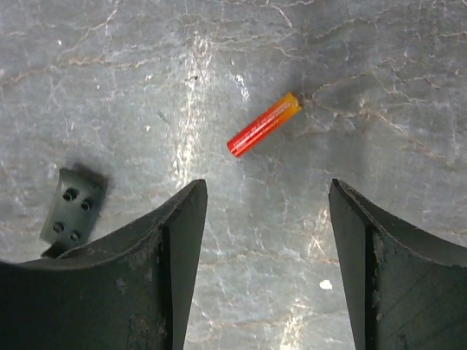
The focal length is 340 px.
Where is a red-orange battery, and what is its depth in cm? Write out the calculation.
Pixel: (263, 124)
Endpoints: (231, 152), (297, 99)
Apparent size = √((297 − 231)² + (152 − 99)²) = 85 px
Actual size ≈ 4.3 cm
Distance from the camera = focal length × actual size / apparent size = 340 × 4.3 / 85 = 17.2 cm
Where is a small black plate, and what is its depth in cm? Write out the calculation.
Pixel: (70, 212)
Endpoints: (51, 206), (96, 220)
Apparent size = √((96 − 51)² + (220 − 206)²) = 47 px
Actual size ≈ 2.7 cm
Distance from the camera = focal length × actual size / apparent size = 340 × 2.7 / 47 = 19.5 cm
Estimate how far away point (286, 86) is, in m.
0.171
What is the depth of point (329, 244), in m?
0.192
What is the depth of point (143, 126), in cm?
18.3
